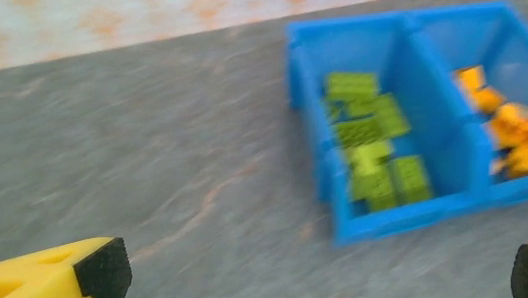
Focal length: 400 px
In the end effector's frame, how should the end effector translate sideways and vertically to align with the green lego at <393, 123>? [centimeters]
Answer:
Shift 9.1 centimeters to the right and 16.7 centimeters down.
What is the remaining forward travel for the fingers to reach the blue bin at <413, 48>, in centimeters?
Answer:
Looks like 38.8 centimeters.
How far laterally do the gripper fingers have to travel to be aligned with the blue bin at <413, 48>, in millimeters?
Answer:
Probably 107 millimeters to the right.
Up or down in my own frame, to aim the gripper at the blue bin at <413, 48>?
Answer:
To aim directly at the blue bin at <413, 48>, the end effector must shift, in its own frame, down.
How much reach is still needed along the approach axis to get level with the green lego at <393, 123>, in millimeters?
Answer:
386 millimeters in the pointing direction.
